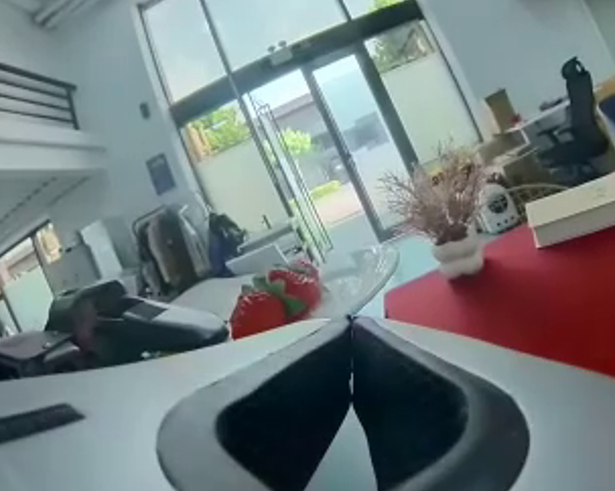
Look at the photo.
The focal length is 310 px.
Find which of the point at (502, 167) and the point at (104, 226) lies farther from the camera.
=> point at (104, 226)
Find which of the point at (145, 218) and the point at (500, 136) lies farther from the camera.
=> point at (145, 218)
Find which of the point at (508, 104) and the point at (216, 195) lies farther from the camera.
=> point at (216, 195)
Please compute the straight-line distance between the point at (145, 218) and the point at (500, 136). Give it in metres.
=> 4.06
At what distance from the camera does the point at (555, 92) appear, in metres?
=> 2.71
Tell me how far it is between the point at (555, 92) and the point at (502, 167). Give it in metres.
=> 1.66
